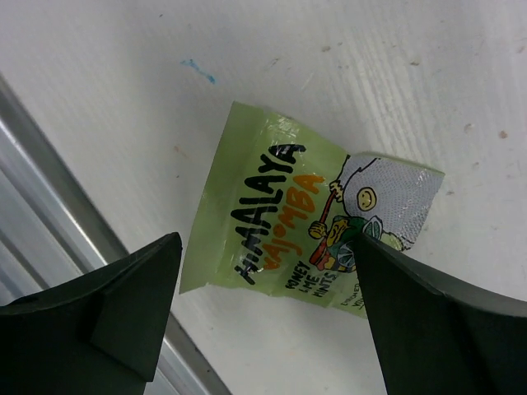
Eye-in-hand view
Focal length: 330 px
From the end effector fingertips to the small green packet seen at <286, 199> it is 22 mm.
